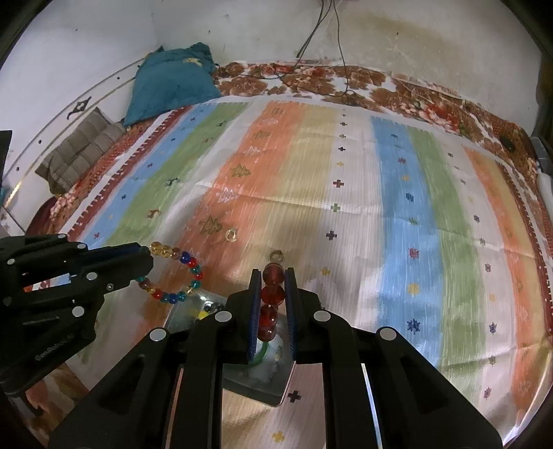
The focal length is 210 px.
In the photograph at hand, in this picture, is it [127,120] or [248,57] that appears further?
[248,57]

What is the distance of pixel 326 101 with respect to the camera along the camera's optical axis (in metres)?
0.59

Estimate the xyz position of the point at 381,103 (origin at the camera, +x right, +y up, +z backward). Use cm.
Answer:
(36.1, 42.2, -57.8)

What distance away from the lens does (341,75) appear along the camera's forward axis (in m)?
0.67

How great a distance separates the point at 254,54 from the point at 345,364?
3.677ft

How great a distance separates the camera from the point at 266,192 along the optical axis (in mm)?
373

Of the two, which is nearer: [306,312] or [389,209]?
[306,312]

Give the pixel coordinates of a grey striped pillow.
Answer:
(79,152)

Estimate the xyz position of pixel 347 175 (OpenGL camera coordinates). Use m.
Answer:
(0.137, 0.096, -0.384)

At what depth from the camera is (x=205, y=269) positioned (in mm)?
291

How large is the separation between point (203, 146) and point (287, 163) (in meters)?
0.22

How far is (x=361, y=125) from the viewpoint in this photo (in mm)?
492

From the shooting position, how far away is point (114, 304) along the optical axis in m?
0.25

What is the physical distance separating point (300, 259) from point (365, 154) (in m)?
0.29

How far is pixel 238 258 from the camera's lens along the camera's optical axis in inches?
11.83

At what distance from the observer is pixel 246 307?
0.08m

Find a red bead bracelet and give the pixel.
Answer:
(272, 294)

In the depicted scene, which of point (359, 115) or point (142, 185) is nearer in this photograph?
point (142, 185)

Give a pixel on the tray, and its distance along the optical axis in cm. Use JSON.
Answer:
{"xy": [183, 314], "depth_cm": 21.6}

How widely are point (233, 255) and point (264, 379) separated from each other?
17.7 cm
